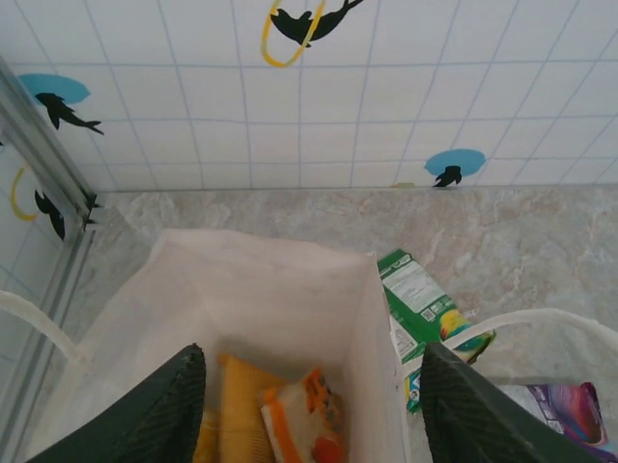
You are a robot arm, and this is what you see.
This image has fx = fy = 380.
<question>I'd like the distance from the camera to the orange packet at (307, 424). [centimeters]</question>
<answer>That's 29.4 centimeters.</answer>
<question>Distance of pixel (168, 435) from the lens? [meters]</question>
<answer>It's about 0.073 meters away.</answer>
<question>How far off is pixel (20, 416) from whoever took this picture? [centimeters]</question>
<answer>39.6 centimeters or so.</answer>
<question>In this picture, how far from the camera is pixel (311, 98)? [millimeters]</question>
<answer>Around 466 millimeters.</answer>
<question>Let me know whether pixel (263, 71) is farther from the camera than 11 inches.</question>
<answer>Yes</answer>
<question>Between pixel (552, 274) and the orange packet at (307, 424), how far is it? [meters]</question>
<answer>They're about 0.391 meters apart.</answer>
